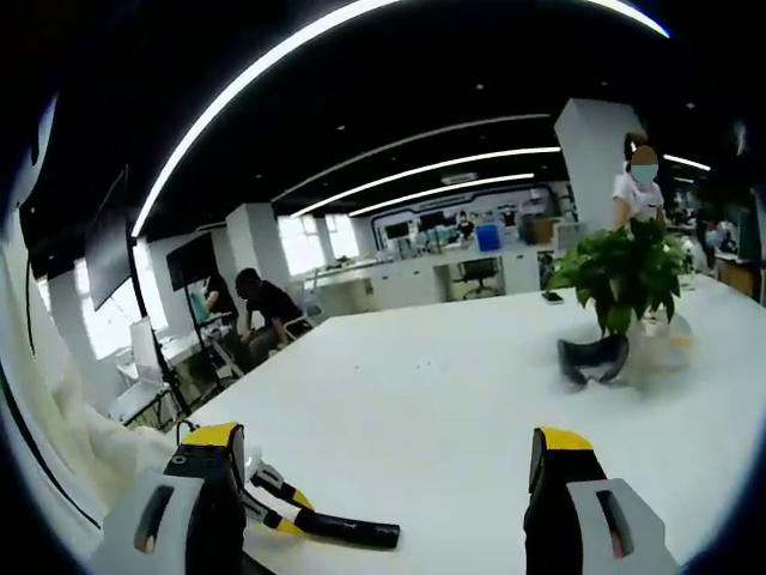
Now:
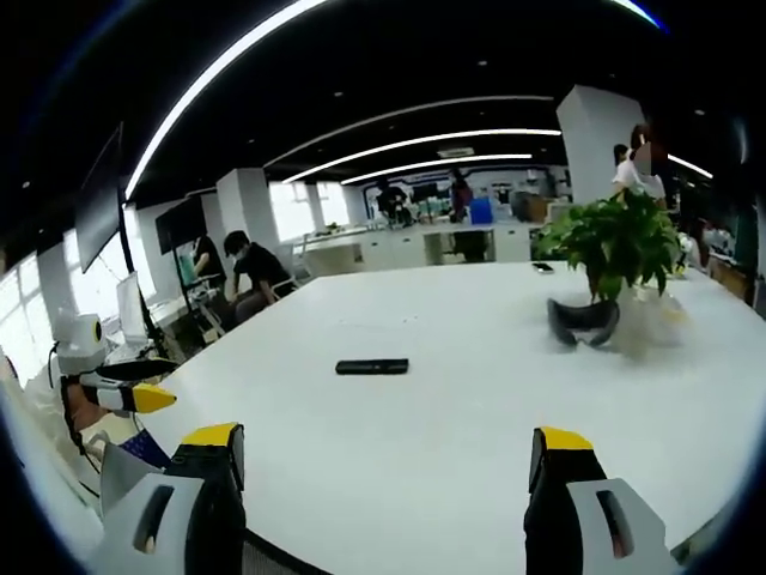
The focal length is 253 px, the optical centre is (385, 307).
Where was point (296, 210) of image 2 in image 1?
[305, 244]
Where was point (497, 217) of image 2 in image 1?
[504, 242]
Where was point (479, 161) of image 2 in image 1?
[482, 184]
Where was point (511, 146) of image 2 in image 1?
[513, 167]
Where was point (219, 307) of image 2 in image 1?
[232, 344]
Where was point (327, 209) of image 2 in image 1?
[336, 241]
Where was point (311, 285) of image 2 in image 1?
[325, 326]
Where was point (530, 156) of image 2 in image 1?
[532, 175]
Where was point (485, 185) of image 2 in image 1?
[490, 208]
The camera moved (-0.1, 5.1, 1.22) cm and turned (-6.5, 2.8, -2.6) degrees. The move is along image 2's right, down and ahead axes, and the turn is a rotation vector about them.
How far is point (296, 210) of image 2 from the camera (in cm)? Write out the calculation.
Match in image 1: (305, 244)
Lens distortion: too large to triangulate
Depth by eye ≈ 436.4 cm
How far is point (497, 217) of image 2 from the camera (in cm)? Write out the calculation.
Match in image 1: (504, 242)
Lens distortion: too large to triangulate
Depth by eye ≈ 274.3 cm
